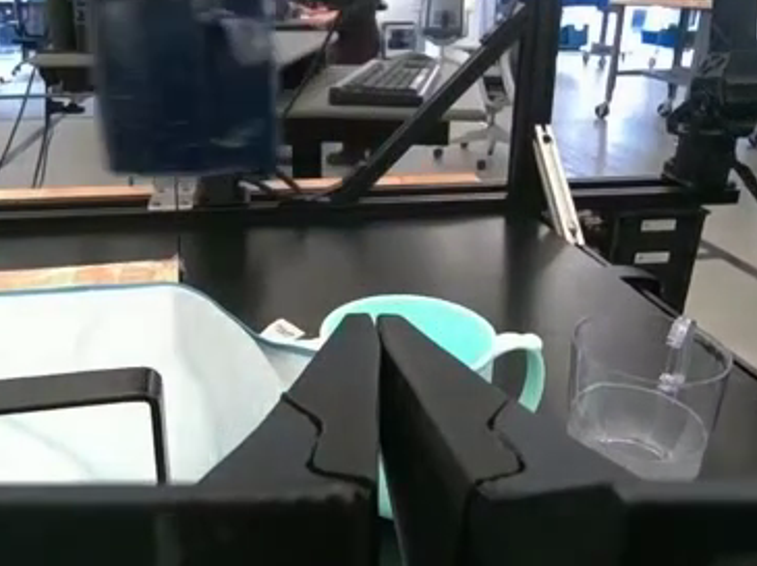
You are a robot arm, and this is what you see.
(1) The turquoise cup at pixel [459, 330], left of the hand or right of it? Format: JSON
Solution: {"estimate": "right"}
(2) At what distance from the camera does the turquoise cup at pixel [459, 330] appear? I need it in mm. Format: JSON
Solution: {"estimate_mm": 350}
